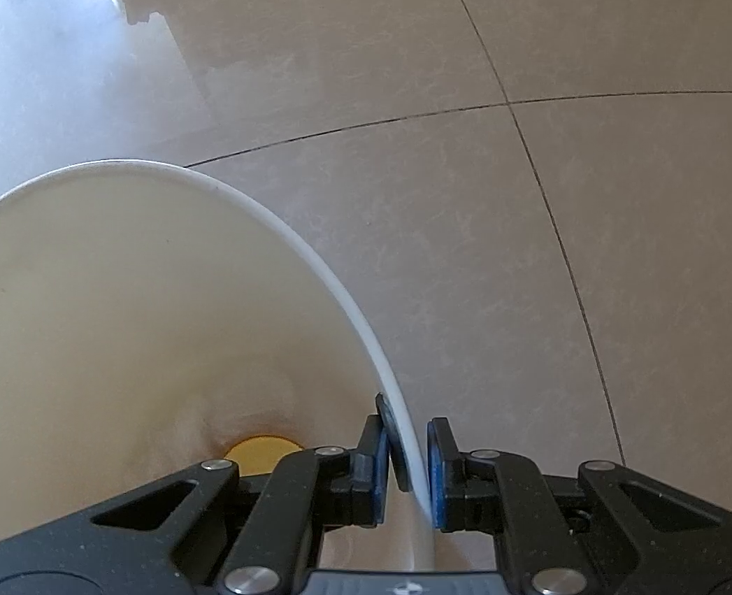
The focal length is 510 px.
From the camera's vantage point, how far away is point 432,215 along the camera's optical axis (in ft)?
1.45

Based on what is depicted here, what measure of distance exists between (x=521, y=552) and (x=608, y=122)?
1.659 feet

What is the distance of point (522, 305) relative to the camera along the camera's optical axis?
415mm

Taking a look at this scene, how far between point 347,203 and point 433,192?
7.4 centimetres

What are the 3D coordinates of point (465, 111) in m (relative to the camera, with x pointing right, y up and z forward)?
(0.093, 0.178, 0.473)

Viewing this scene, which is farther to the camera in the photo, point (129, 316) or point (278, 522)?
point (129, 316)

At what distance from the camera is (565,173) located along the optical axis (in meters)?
0.45

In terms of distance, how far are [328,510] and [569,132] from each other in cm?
46.6

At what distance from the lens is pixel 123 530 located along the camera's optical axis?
6.6 centimetres

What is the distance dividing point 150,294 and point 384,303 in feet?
0.79

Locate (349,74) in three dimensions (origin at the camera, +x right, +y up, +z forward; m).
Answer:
(-0.020, 0.223, 0.492)

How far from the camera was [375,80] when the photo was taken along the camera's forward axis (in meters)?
0.49

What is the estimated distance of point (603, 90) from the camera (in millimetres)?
478

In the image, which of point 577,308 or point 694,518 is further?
point 577,308

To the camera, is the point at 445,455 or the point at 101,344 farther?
the point at 101,344

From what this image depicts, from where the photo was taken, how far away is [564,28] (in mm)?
506

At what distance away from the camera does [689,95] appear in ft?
1.56

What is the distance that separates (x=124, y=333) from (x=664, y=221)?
45.0cm

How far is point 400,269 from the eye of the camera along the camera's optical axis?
1.409 feet

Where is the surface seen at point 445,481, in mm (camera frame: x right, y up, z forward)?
(15, -36, 99)

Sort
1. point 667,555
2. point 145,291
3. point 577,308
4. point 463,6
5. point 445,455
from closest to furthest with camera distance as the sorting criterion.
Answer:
point 667,555, point 445,455, point 145,291, point 577,308, point 463,6

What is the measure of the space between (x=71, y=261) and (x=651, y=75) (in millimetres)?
576

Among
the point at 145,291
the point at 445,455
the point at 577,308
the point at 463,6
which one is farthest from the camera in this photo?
the point at 463,6
